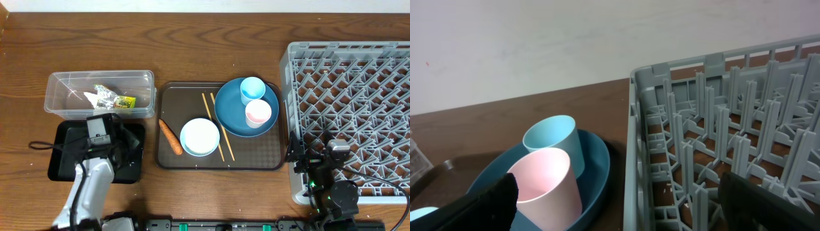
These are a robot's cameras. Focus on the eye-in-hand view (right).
[INFO] the pink cup at (x=547, y=182) offset left or right of the fingertips: left 82 mm
[INFO] fingertip approach offset of the pink cup at (x=547, y=182): 127 mm
